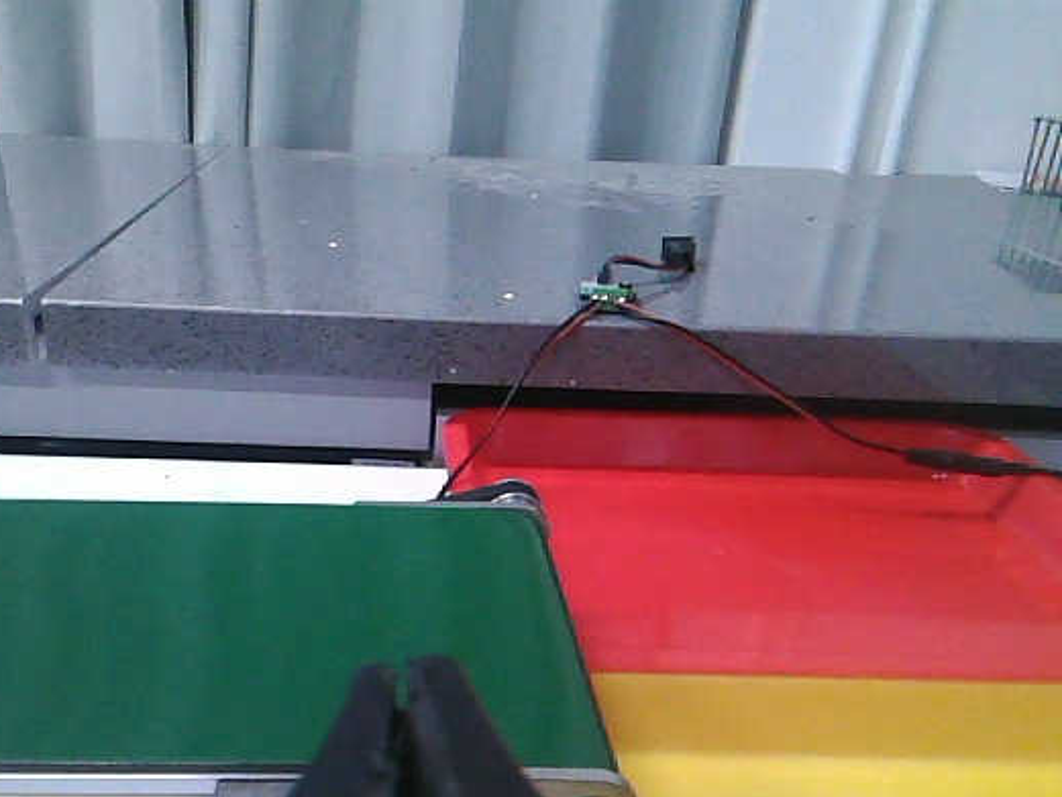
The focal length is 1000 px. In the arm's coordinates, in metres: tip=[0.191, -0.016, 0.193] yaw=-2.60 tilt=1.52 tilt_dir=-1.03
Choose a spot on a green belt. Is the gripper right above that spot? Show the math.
Green belt: at (123, 624)
Where the gripper would land: below the image
Offset right in the image: about -0.095 m
Offset up in the image: about 0.185 m
Image right, in the arm's axes = (cos(yaw), sin(yaw)) = (cos(-2.60), sin(-2.60)) = (-0.857, -0.516)
Image up, in the arm's axes = (-sin(yaw), cos(yaw)) = (0.516, -0.857)
Move = offset right * image right + offset up * image up = -0.095 * (-0.857, -0.516) + 0.185 * (0.516, -0.857) = (0.177, -0.110) m
New position = tip + move = (0.191, -0.016) + (0.177, -0.110) = (0.368, -0.126) m
Distance to move = sqrt(0.177^2 + (-0.110)^2) = 0.208 m
Lined up (within 0.02 m)? 0.208 >= 0.02, so no
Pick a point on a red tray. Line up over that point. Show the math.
Red tray: at (777, 551)
Where the gripper would land: below the image
Offset right in the image: about 0.185 m
Offset up in the image: about 0.365 m
Image right, in the arm's axes = (cos(yaw), sin(yaw)) = (cos(-2.60), sin(-2.60)) = (-0.857, -0.516)
Image up, in the arm's axes = (-sin(yaw), cos(yaw)) = (0.516, -0.857)
Move = offset right * image right + offset up * image up = 0.185 * (-0.857, -0.516) + 0.365 * (0.516, -0.857) = (0.030, -0.408) m
New position = tip + move = (0.191, -0.016) + (0.030, -0.408) = (0.221, -0.424) m
Distance to move = sqrt(0.030^2 + (-0.408)^2) = 0.409 m
Lined up to begin with (within 0.02 m)? 0.409 >= 0.02, so no
